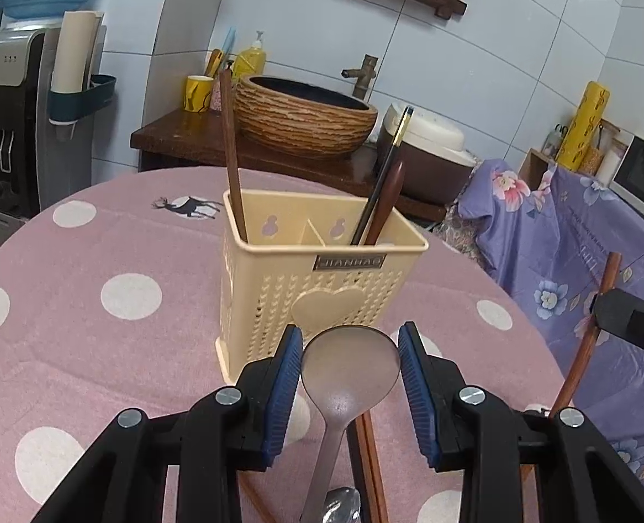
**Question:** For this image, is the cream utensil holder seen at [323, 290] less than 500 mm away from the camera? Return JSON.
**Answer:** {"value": true}

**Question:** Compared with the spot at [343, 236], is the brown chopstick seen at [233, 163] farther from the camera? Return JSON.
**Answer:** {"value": false}

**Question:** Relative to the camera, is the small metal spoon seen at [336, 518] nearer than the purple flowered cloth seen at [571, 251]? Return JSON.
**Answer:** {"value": true}

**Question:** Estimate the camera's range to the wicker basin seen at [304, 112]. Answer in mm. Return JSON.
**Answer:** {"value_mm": 682}

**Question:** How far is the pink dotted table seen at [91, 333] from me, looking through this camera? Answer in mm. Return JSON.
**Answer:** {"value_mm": 262}

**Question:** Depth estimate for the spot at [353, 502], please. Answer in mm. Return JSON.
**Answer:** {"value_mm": 193}

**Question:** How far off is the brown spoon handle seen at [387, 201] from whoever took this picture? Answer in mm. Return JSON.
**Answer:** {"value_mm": 273}

